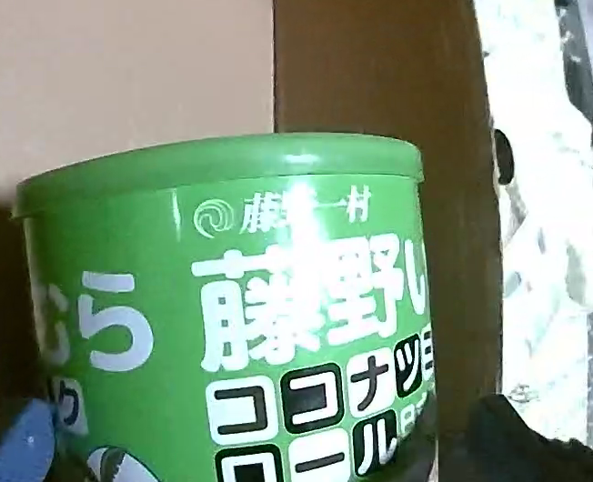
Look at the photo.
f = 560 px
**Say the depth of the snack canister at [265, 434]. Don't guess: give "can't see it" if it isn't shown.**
about 4 inches

